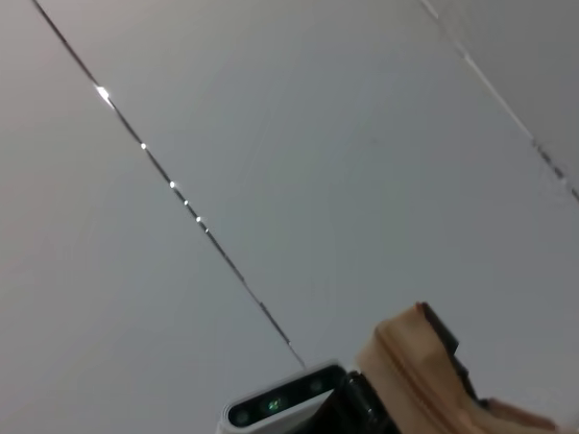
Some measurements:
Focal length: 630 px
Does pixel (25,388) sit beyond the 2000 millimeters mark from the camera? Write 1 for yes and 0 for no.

0

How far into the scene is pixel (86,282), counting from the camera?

About 788 millimeters.

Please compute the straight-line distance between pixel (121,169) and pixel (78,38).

176 millimeters

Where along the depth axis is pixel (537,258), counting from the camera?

That's 806 millimeters.

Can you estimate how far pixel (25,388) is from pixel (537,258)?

It's about 655 millimeters.

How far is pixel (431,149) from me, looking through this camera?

Estimated at 816 millimeters.

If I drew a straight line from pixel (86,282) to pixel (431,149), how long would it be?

Close to 465 millimeters.

